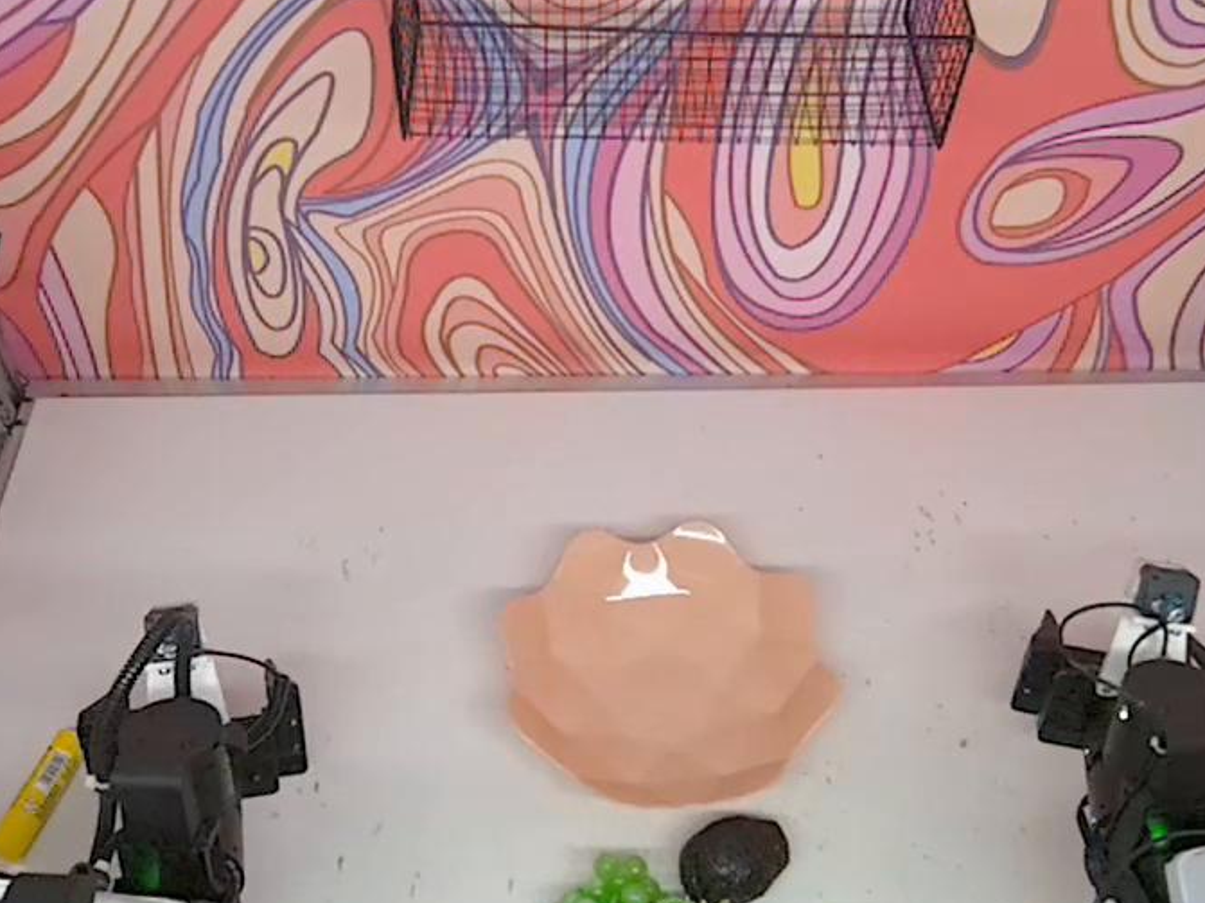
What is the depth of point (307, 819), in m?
0.963
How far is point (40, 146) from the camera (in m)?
1.074
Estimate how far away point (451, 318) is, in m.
1.222
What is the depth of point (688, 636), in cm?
104.0
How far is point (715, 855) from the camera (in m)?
0.884
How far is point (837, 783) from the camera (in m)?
0.979
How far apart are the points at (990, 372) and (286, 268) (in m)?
0.674
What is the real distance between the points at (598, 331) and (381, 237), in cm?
22.3
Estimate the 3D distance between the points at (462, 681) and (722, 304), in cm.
44.4
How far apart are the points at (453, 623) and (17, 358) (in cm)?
51.8
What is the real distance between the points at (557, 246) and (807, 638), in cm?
40.6
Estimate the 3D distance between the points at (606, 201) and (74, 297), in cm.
49.0
